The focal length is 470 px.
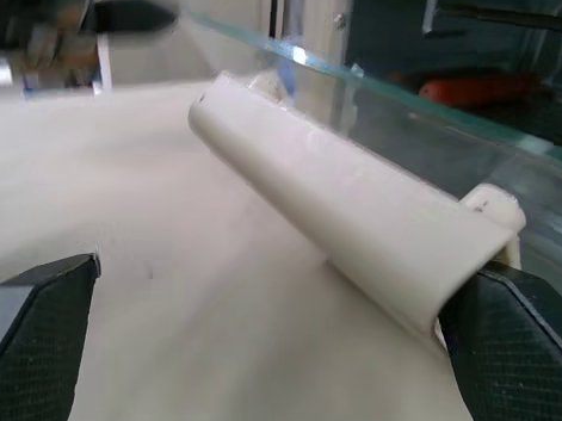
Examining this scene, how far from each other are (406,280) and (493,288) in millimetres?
17

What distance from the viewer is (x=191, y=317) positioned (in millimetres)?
251

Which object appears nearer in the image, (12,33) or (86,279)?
(86,279)

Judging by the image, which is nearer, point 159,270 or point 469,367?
point 469,367

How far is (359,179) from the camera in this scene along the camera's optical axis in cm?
11.1

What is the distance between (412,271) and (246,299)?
18.3cm

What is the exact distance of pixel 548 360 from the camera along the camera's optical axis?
0.219 ft

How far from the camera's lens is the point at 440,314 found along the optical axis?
93 mm

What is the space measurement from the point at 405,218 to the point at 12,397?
0.251ft

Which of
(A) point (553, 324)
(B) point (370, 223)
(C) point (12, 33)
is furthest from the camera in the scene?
(C) point (12, 33)

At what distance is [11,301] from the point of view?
0.07 metres

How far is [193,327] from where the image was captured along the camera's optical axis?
0.24 meters

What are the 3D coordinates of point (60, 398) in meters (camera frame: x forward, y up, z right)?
(0.075, -0.032, -0.037)

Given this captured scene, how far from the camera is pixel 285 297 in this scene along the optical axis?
0.27m

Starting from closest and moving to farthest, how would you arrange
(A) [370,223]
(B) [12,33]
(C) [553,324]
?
(C) [553,324]
(A) [370,223]
(B) [12,33]

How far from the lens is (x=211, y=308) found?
258 millimetres

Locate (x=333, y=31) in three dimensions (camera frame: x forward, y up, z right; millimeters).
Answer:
(276, 101, 29)

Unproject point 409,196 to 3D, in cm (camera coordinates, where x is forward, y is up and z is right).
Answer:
(10.1, 0.3, 2.7)

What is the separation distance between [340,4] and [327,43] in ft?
0.07

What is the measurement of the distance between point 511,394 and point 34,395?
0.238 ft

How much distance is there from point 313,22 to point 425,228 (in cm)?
21.3

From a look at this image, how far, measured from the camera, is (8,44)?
27.0 centimetres

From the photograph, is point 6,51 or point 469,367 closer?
point 469,367
